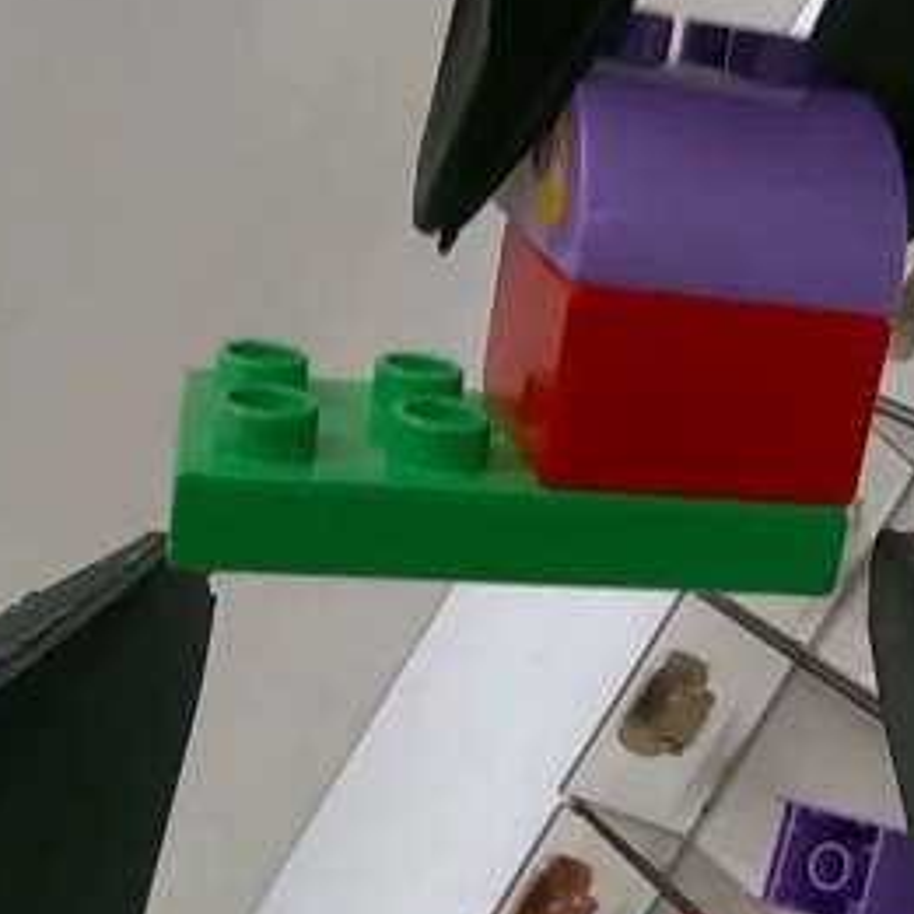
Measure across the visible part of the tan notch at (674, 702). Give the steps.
Actual size ≈ 3.7 cm
Opposite edges: (639, 753), (704, 662)
Size in the image = √((704 - 639)² + (753 - 662)²) = 112 px
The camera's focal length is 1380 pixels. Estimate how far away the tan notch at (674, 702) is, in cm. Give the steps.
Depth = focal length · actual size / size in the image = 1380 · 3.7 / 112 = 45.6 cm
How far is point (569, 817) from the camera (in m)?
0.441
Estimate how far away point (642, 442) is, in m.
0.125
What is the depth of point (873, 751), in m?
0.446
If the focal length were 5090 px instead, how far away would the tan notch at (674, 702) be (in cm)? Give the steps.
Depth = focal length · actual size / size in the image = 5090 · 3.7 / 112 = 168.2 cm
